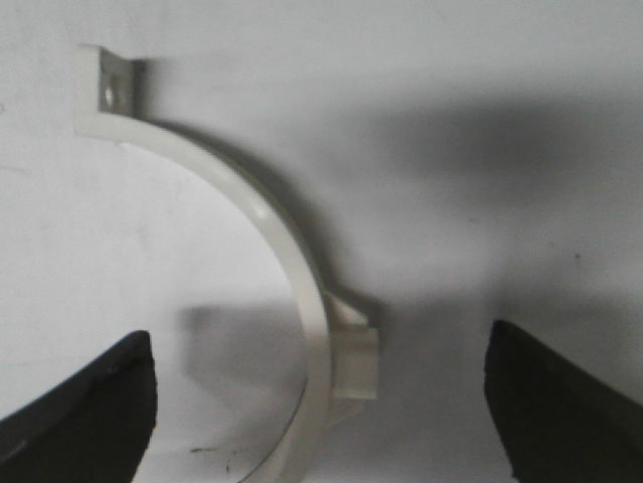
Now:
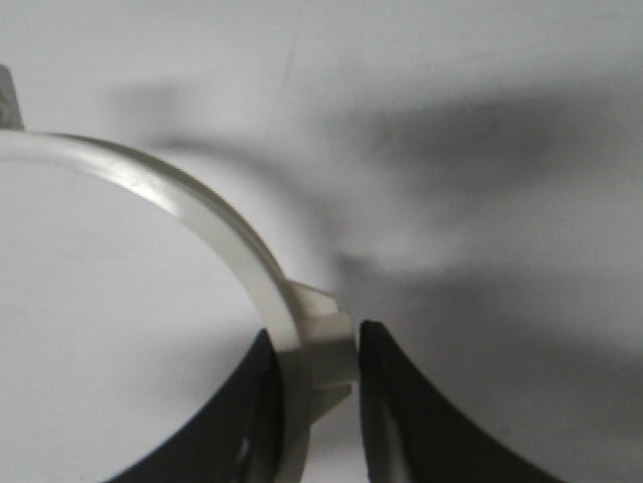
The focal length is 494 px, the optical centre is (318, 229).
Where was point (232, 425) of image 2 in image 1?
on the gripper
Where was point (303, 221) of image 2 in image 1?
out of view
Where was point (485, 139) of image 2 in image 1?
out of view
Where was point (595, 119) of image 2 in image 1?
out of view
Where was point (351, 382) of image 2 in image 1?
on the gripper
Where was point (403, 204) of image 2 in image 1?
out of view
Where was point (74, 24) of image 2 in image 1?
out of view
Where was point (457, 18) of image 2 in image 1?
out of view
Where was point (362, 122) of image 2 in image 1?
out of view
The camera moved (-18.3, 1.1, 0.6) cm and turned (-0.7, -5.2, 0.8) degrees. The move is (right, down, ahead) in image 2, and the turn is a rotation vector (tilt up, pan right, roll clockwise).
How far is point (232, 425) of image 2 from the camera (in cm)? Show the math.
In image 1: it moves with the camera, so can't triangulate
Depth ≈ 7.5 cm
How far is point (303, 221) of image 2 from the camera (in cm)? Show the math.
In image 1: out of view, so can't triangulate
Depth ≈ 15.3 cm
